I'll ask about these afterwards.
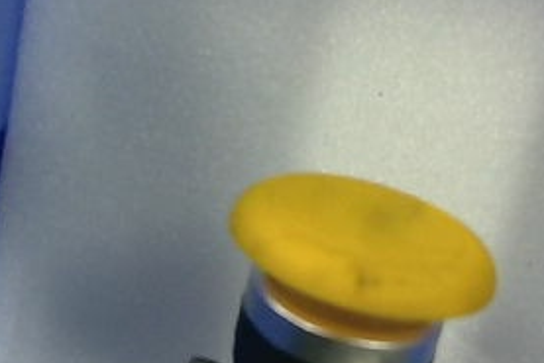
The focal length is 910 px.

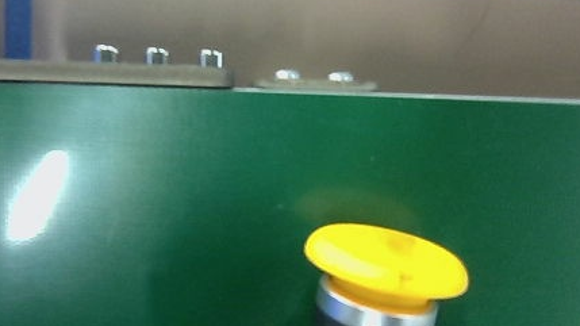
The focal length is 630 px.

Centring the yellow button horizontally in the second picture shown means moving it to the left.
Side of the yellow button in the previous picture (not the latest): right.
